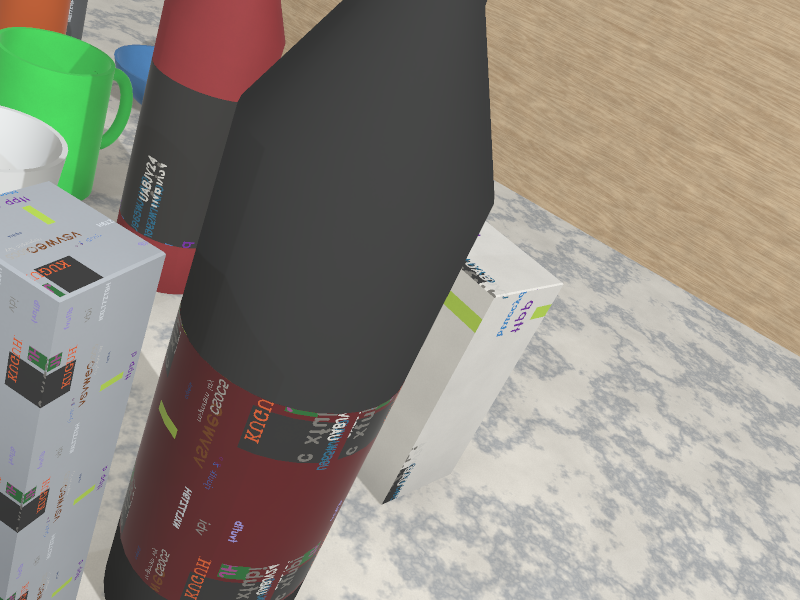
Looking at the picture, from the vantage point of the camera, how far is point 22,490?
21.2cm

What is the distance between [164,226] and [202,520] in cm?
27.2

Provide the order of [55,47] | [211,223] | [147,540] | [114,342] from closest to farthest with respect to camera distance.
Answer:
[114,342], [211,223], [147,540], [55,47]

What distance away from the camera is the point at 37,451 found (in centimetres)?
20.6

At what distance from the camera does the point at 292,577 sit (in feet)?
1.00

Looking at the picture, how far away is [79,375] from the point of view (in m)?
0.20

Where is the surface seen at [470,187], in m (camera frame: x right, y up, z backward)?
(0.021, 0.033, -0.219)

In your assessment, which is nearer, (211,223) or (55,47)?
(211,223)

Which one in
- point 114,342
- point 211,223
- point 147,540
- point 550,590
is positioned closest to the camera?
point 114,342

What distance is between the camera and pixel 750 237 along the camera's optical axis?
2567 millimetres

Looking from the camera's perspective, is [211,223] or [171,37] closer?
[211,223]

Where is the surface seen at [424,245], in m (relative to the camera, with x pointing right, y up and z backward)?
(0.007, 0.016, -0.216)

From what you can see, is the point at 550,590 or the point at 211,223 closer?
the point at 211,223

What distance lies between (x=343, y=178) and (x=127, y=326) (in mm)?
77

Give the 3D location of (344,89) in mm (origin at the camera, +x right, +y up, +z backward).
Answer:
(-15, 58, -202)

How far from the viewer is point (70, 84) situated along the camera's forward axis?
51.1 centimetres

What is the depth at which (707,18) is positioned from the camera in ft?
8.10

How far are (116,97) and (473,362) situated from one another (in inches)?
21.64

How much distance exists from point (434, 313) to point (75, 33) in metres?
0.59

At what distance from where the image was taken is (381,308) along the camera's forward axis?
0.23 metres

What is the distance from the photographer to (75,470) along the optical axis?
9.19 inches

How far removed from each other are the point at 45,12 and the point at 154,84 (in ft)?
0.63
